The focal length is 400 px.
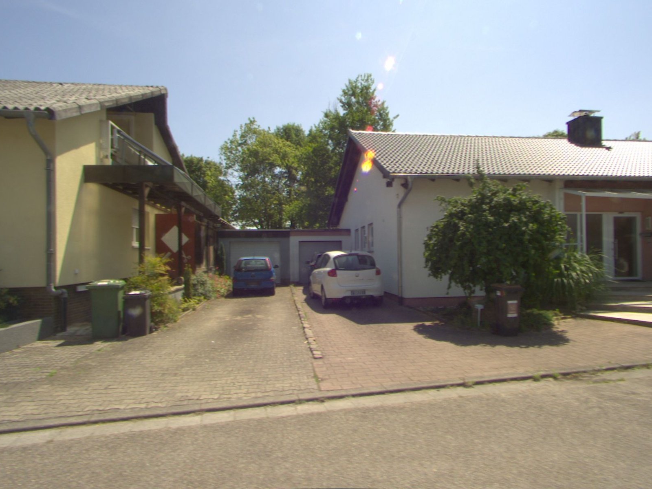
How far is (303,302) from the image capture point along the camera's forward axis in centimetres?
1271

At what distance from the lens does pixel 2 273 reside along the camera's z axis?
314 inches

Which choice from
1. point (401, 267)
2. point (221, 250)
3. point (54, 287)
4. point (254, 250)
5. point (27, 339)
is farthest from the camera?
point (254, 250)

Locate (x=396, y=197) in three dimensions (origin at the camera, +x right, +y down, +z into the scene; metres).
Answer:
(2.18, -1.37, 12.23)

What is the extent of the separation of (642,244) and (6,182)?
1696 cm

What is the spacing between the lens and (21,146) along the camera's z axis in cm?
811

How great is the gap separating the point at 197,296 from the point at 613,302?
11.8m

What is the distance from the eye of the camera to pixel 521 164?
12.4 meters

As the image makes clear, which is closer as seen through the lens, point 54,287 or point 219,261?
point 54,287

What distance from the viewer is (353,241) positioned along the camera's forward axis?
19.9m

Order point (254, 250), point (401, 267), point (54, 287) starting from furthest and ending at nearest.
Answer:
point (254, 250)
point (401, 267)
point (54, 287)

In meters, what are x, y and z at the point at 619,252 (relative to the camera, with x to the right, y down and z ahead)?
(9.10, 0.23, 12.17)

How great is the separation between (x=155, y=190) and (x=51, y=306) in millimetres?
3689

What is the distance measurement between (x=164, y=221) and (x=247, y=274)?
348 cm

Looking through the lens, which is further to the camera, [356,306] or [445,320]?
[356,306]

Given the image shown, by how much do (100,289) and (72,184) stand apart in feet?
8.36

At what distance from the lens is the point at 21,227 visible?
8.05 metres

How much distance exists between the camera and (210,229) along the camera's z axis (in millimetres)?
17271

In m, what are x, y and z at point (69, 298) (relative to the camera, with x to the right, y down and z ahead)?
(-5.52, 1.13, 8.75)

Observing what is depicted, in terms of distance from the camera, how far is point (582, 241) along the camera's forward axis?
12.1 metres

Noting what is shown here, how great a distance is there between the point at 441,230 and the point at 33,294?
8.47 meters

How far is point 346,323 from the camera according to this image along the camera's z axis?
891 centimetres
